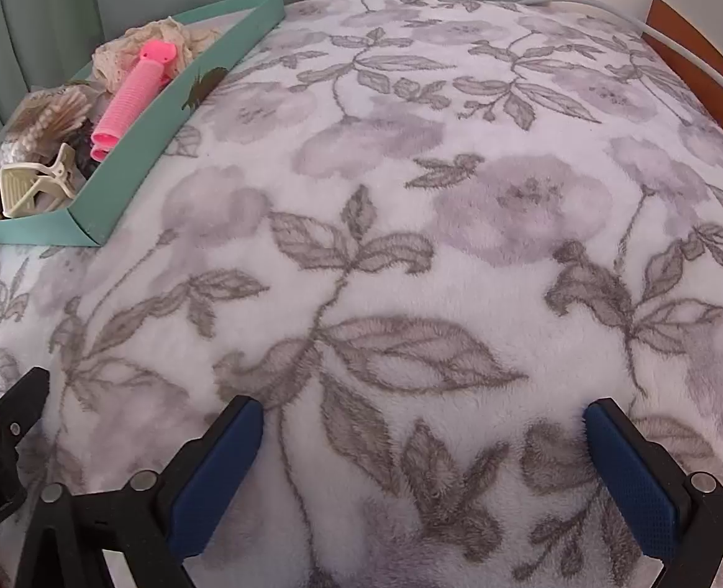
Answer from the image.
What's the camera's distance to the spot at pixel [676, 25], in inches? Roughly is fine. ~7 in
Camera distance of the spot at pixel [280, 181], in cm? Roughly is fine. ~16 cm
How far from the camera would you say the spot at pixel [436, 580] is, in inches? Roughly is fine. ~3 in
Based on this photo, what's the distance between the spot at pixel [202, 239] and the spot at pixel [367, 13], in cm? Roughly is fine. ~27 cm
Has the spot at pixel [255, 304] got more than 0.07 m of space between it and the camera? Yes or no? yes
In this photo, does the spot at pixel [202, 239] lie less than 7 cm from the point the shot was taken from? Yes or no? no
